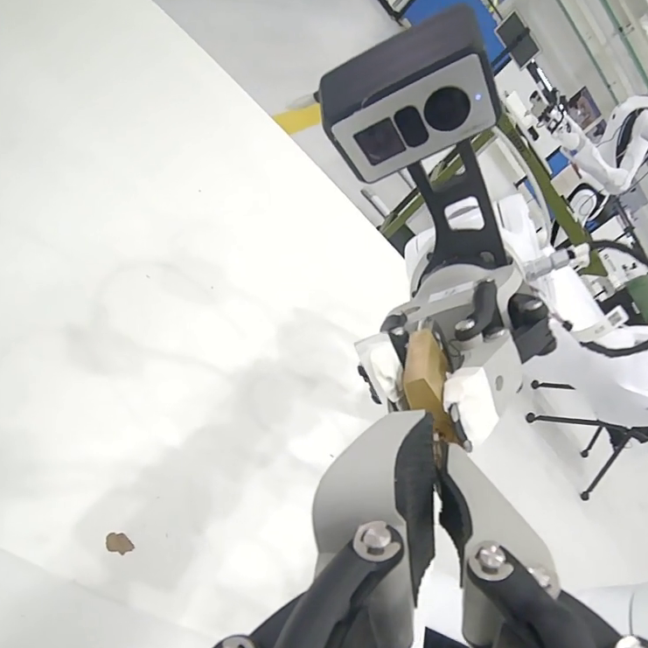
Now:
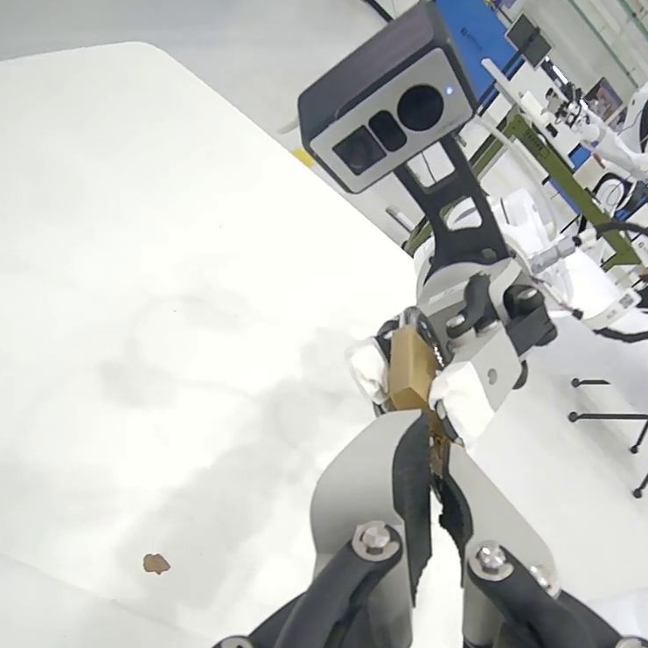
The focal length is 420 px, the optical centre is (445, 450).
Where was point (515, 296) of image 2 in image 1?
[520, 305]
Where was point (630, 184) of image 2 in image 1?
[603, 197]
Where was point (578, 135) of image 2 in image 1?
[558, 142]
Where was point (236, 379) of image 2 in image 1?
[209, 354]
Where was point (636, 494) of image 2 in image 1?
[583, 496]
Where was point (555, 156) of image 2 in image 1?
[535, 159]
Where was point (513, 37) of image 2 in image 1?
[503, 34]
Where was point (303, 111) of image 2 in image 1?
[327, 94]
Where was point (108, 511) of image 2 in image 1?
[68, 485]
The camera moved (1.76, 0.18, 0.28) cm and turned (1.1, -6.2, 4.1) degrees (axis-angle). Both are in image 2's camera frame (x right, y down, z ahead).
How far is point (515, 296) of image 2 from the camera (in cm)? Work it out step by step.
In image 1: (520, 305)
Lens distortion: small
Without the rotation = (520, 305) rotated by (-1.1, 6.2, -4.1) degrees = (557, 304)
Shift in x = 557 - 515 = 42 px
Pixels from centre = 557 - 445 = 112 px
Depth = (focal length * move right - pixels from centre * move ahead) / shift = (420 * 1.76 - 112 * 0.28) / 42 = (739.2 - 31.36) / 42 = 707.84 / 42 = 16.9 cm
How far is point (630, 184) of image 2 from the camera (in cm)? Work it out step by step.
In image 1: (603, 197)
Lens distortion: too large to triangulate
Estimated depth: about 215.2 cm
